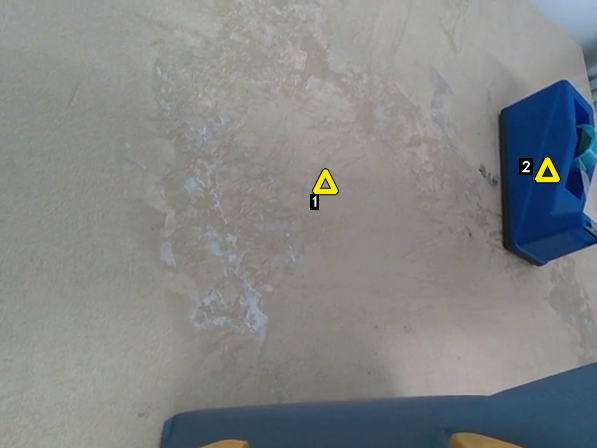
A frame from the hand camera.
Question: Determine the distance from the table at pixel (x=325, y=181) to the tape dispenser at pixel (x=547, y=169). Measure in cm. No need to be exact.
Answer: The distance from the table at pixel (x=325, y=181) to the tape dispenser at pixel (x=547, y=169) is 22 centimetres.

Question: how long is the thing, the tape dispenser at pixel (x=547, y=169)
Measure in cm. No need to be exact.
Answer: The longest side of the tape dispenser at pixel (x=547, y=169) is approximately 16 centimetres.

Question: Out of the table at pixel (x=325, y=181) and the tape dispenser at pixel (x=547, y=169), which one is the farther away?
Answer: Ranking the table at pixel (x=325, y=181) and the tape dispenser at pixel (x=547, y=169) by depth, the farther comes out as the tape dispenser.

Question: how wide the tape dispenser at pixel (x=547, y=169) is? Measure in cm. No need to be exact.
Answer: From the image, the width of the tape dispenser at pixel (x=547, y=169) is estimated at 8 centimetres.

